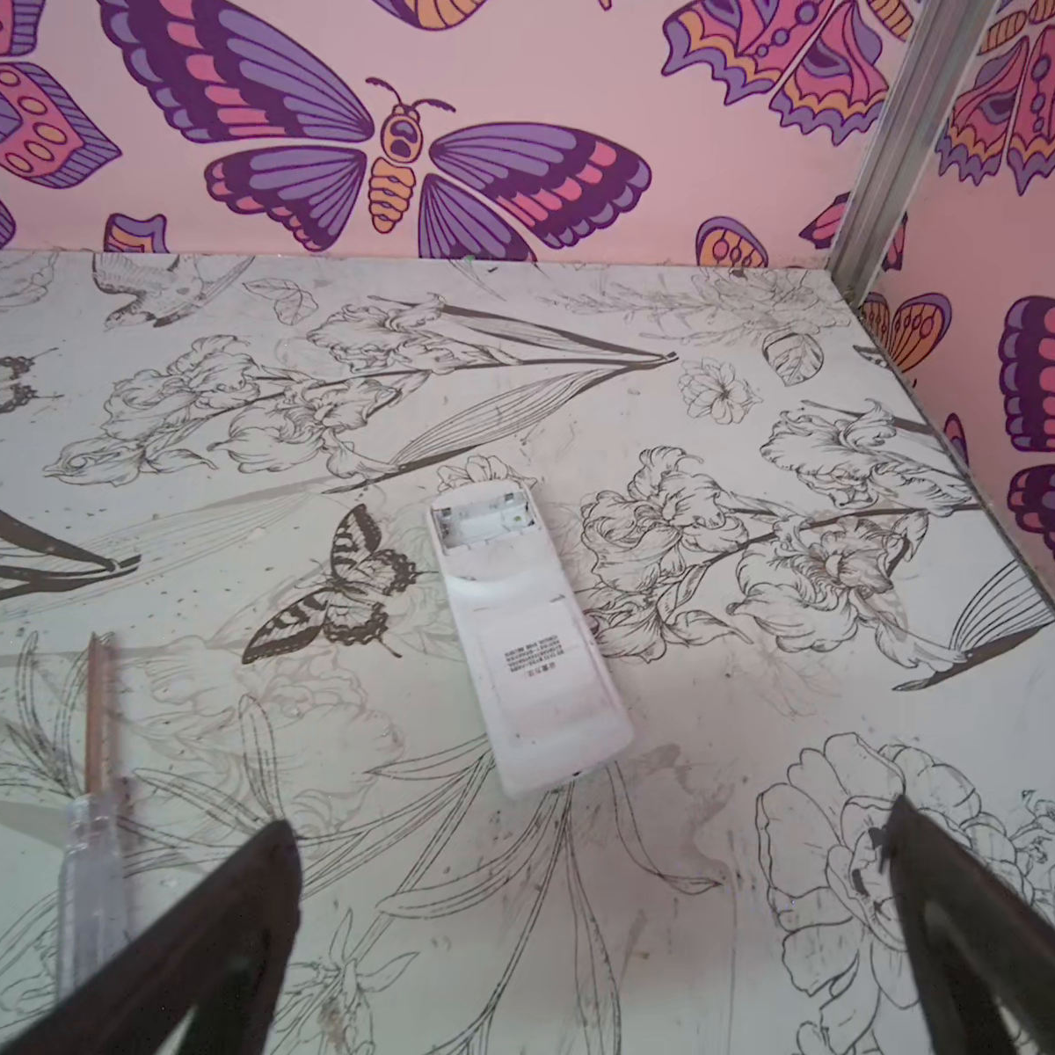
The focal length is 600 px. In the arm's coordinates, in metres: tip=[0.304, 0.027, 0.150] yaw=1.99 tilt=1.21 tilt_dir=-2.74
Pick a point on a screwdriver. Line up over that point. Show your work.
Screwdriver: at (89, 891)
Going straight down, the gripper lands at: (561, 983)
Error right in the picture ≈ -0.161 m
Error up in the picture ≈ 0.024 m
Picture right, in the arm's axes = (cos(yaw), sin(yaw)) = (cos(1.99), sin(1.99)) = (-0.407, 0.913)
Picture up, in the arm's axes = (-sin(yaw), cos(yaw)) = (-0.913, -0.407)
Move = error right × picture right + error up × picture up = -0.161 × (-0.407, 0.913) + 0.024 × (-0.913, -0.407) = (0.044, -0.157) m
Goal = tip + move = (0.304, 0.027) + (0.044, -0.157) = (0.348, -0.130) m
Length of the move = √(0.044² + (-0.157)²) = 0.163 m
Lined up already (within 0.02 m)? 0.163 ≥ 0.02, so no
